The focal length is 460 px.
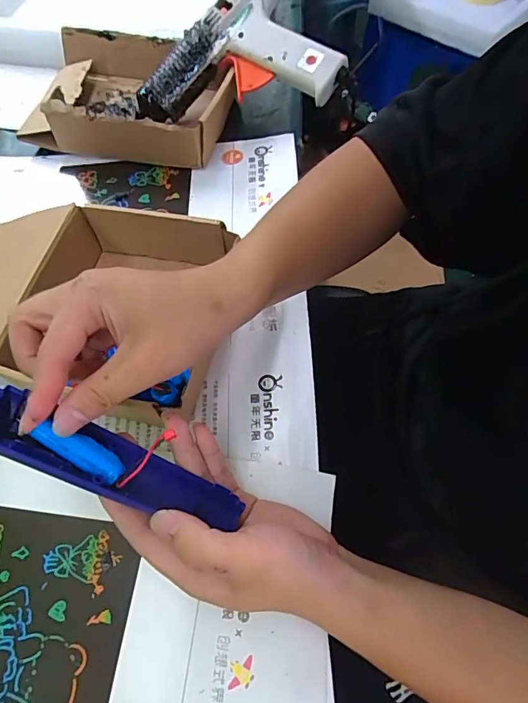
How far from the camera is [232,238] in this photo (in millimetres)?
376

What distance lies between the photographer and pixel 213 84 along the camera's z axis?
0.480m

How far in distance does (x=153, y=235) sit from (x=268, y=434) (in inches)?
7.80

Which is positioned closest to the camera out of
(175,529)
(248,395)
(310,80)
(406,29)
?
(175,529)

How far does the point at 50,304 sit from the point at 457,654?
302mm

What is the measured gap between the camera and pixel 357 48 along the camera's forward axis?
1.401m

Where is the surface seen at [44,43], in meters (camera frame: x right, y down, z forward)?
(-0.262, -0.366, 0.546)

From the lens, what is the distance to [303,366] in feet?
1.187

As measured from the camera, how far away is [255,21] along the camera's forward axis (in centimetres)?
45.4

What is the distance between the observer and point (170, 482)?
26.0 cm

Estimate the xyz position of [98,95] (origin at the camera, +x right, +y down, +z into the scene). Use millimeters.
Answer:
(-191, -294, 527)

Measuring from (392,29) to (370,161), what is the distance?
79.1 cm

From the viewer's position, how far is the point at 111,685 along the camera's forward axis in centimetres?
26.5

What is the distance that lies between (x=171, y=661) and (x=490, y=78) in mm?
404

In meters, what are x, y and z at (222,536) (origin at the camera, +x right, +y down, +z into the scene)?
(-0.021, 0.095, 0.230)

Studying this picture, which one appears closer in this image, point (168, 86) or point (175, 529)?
point (175, 529)

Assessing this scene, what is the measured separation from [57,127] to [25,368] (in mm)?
326

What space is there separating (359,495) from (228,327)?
0.868 feet

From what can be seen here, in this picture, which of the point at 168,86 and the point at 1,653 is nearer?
the point at 1,653

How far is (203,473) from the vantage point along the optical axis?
27.5cm

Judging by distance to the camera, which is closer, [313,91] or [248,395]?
[248,395]

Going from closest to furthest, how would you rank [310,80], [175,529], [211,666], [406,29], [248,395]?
[175,529] < [211,666] < [248,395] < [310,80] < [406,29]

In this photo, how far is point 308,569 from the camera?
23.6 cm
